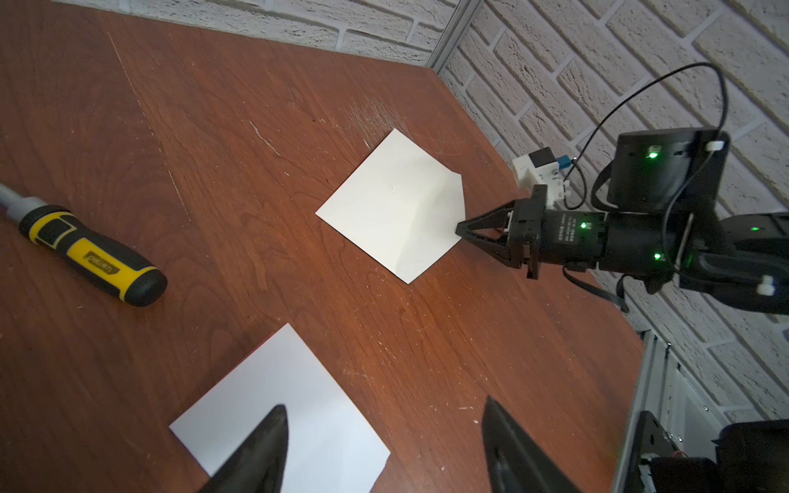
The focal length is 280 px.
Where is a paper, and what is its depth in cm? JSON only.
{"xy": [395, 208], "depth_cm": 36.6}
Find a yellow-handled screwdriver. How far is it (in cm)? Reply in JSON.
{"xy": [105, 261], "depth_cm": 17.5}
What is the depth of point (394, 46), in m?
0.60
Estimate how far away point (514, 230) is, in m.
0.29
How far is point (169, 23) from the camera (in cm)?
33.7
